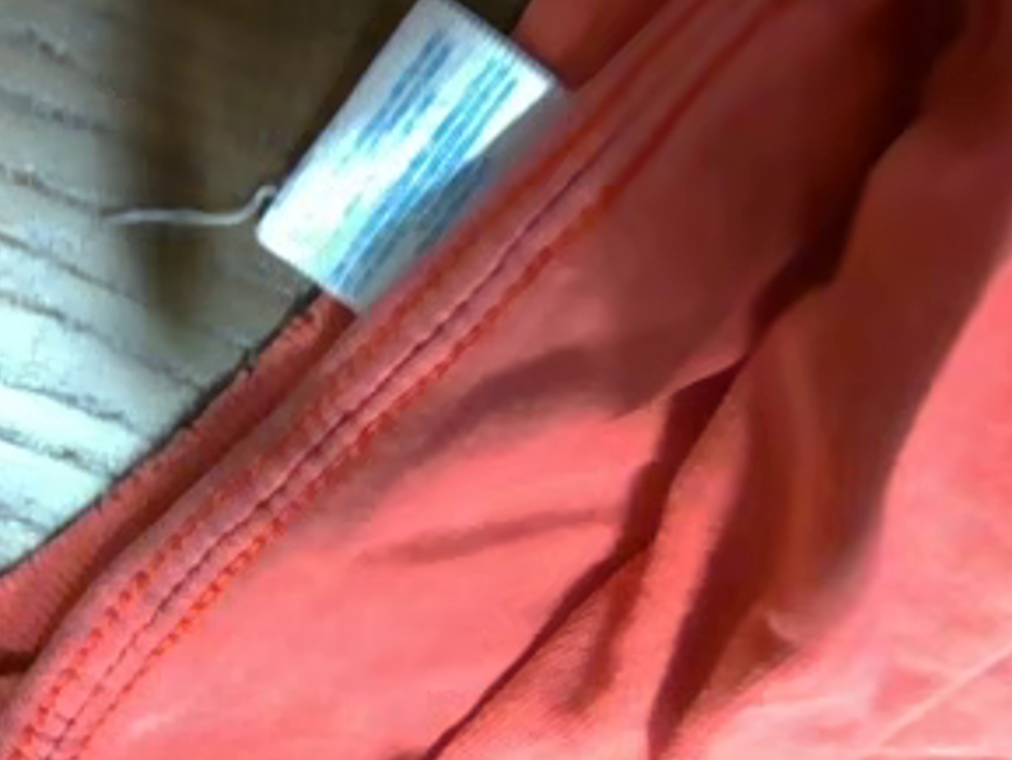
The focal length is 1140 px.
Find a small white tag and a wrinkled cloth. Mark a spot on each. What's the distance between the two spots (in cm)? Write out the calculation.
Small white tag: pixel (435, 120), depth: about 12.3 cm
Wrinkled cloth: pixel (887, 464), depth: about 12.5 cm
Gap in the image plane: about 6.2 cm
Depth gap = 12.5 - 12.3 = 0.2 cm
Distance = sqrt(gap in the image plane^2 + depth gap^2) = sqrt(6.2^2 + 0.2^2) = 6.2 cm
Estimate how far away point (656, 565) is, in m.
0.14
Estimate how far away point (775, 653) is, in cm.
13.7
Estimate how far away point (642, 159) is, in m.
0.12
